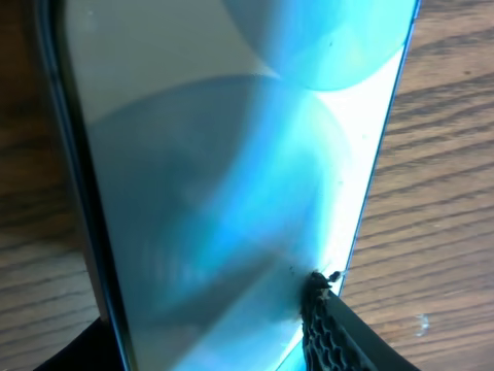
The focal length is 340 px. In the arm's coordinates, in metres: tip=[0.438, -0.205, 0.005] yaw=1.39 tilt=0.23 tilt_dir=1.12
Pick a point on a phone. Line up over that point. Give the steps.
Phone: pixel (219, 97)
Where the gripper would land: (211, 304)
Gap right in the picture ≈ 0.001 m
Gap up in the picture ≈ 0.059 m
Picture right, in the arm's axes = (cos(yaw), sin(yaw)) = (cos(1.39), sin(1.39)) = (0.180, 0.984)
Picture up, in the arm's axes = (-sin(yaw), cos(yaw)) = (-0.984, 0.180)
Move = gap right × picture right + gap up × picture up = 0.001 × (0.180, 0.984) + 0.059 × (-0.984, 0.180) = (-0.058, 0.012) m
Target = tip + move = (0.438, -0.205) + (-0.058, 0.012) = (0.380, -0.193) m
Length of the move = √((-0.058)² + 0.012²) = 0.059 m
Lined up before the move (within 0.02 m)? 0.059 ≥ 0.02, so no
